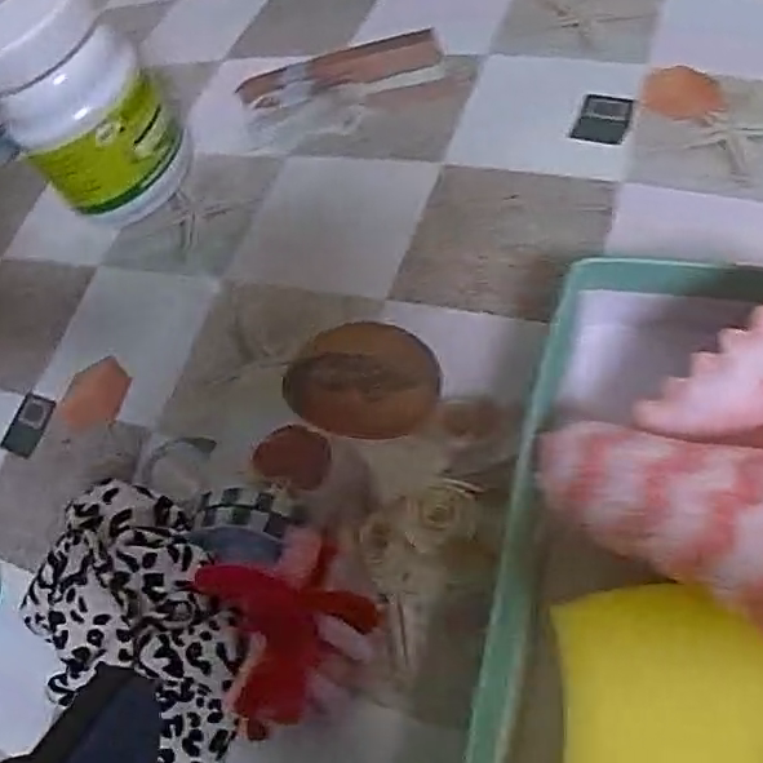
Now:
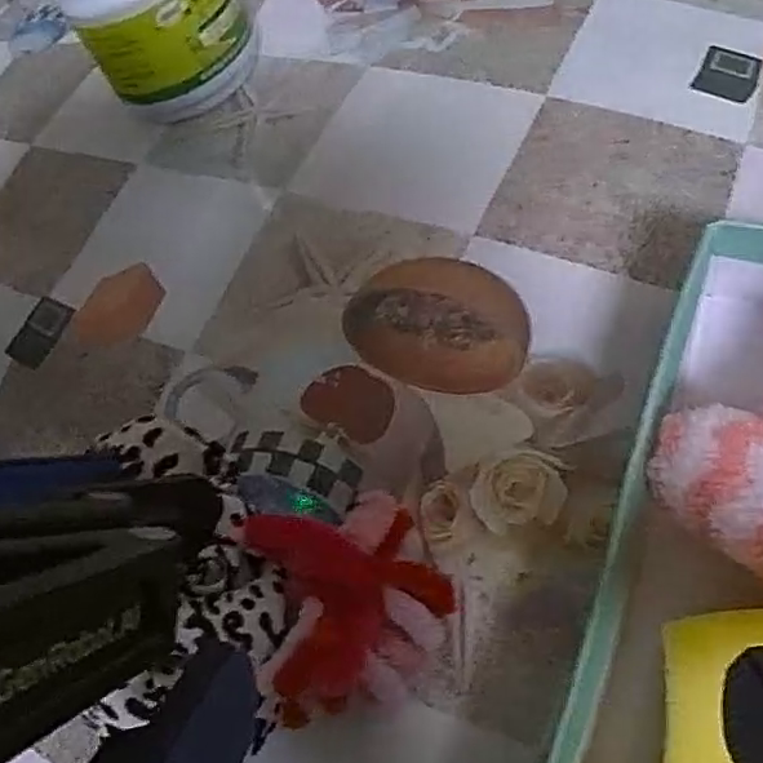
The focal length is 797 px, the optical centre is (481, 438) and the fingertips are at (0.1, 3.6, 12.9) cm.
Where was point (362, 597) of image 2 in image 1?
[298, 624]
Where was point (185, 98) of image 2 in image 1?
[130, 205]
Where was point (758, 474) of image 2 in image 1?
[614, 473]
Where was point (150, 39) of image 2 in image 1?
[92, 158]
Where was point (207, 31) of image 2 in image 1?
[141, 144]
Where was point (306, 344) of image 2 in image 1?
[253, 411]
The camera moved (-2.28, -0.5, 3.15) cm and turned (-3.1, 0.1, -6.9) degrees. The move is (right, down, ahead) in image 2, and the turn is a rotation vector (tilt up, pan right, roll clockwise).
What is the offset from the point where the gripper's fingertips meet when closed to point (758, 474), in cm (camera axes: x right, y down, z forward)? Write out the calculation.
Same point in image 1: (614, 473)
Lens distortion: small
With the camera's turn undone = (614, 473) rotated by (3.1, -0.1, 6.9) degrees = (610, 446)
Shift in x = 610 − 758 = -148 px
Pixels from centre = 610 − 481 = 129 px
Depth = (focal length × move right − pixels from centre × move ahead) / shift = (797 × (-2.28) − 129 × 3.15) / (-148) = (-1817.16 − 406.35) / (-148) = -2223.51 / (-148) = 15.0 cm
Right of the camera ≈ 5.5 cm
Down from the camera ≈ 0.7 cm
Offset = (right, down, depth) − fingertips = (5.5, 0.7, 15.0) − (0.1, 3.6, 12.9) = (5.4, -2.9, 2.1) cm
Would the fingertips close on that exact spot? no
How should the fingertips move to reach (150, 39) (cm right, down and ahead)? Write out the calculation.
Same point in image 1: (92, 158)
Lens distortion: too large to triangulate
Depth ≈ 22.0 cm
Right of the camera ≈ -10.8 cm
Down from the camera ≈ -13.1 cm
Offset = (right, down, depth) − fingertips = (-10.8, -13.1, 22.0) − (0.1, 3.6, 12.9) = (-10.9, -16.7, 9.1) cm
Would the fingertips close on that exact spot? no
